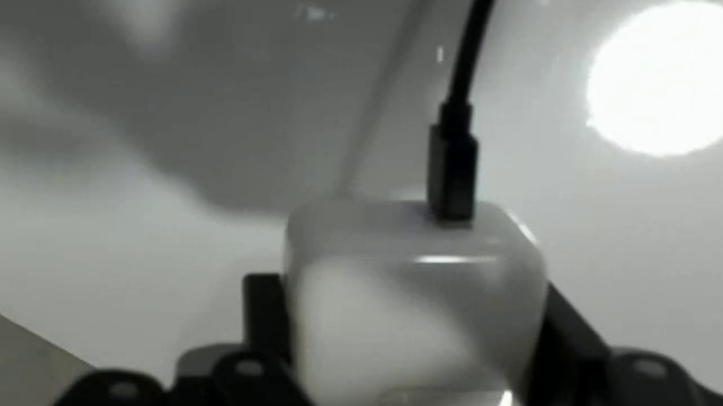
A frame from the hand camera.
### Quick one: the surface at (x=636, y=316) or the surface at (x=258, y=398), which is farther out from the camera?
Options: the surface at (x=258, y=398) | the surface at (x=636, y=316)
the surface at (x=636, y=316)

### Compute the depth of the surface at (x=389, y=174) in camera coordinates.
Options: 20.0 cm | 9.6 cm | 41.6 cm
20.0 cm

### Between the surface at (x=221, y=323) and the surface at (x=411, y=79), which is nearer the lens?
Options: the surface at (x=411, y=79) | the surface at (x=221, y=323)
the surface at (x=411, y=79)

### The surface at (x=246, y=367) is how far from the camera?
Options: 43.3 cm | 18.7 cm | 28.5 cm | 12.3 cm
12.3 cm

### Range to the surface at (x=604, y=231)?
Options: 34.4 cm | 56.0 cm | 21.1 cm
21.1 cm

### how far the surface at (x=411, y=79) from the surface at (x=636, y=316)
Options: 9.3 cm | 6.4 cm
9.3 cm

